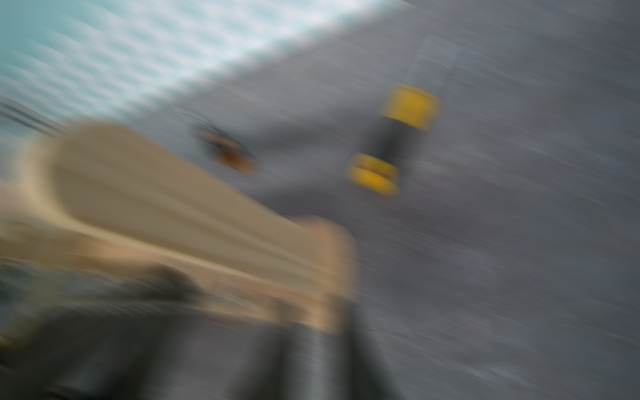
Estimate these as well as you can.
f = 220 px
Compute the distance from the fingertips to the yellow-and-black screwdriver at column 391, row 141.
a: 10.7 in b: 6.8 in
b

